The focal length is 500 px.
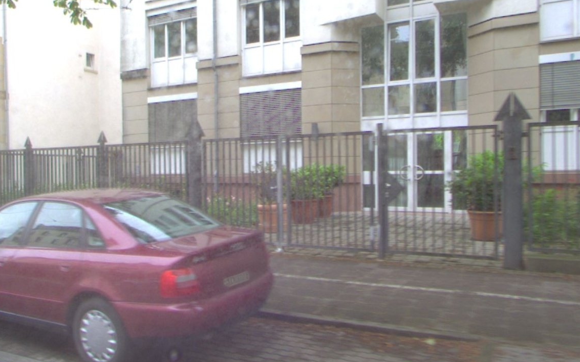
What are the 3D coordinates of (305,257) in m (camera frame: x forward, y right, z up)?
(8.23, 0.23, -1.21)

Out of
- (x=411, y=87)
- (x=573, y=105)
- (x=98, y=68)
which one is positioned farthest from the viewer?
(x=98, y=68)

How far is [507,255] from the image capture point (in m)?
8.14

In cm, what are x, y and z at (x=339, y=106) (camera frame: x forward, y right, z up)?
(1455, 138, 206)

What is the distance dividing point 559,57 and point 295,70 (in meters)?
6.77

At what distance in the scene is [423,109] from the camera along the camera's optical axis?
16.5 metres

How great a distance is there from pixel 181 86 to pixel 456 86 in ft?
29.9

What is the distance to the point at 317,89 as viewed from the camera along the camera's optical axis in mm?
14704

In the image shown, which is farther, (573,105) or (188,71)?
(188,71)

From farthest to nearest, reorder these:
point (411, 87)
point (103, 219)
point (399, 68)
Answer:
1. point (399, 68)
2. point (411, 87)
3. point (103, 219)

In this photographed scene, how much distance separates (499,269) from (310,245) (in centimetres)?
327

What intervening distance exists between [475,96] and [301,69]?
491 centimetres

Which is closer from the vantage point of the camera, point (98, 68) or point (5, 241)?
point (5, 241)

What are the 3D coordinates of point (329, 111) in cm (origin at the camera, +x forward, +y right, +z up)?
(1455, 110, 192)

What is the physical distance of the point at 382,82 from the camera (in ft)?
50.3

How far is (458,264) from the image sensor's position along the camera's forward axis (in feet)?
25.2

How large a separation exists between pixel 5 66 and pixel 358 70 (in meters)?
16.1

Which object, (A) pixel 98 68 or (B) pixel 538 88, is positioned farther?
(A) pixel 98 68

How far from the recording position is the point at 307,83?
48.6 feet

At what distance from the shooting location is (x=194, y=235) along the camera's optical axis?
4.30m

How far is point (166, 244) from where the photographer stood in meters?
4.02

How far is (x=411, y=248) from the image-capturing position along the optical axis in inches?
350

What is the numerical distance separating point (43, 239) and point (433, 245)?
6.65 metres
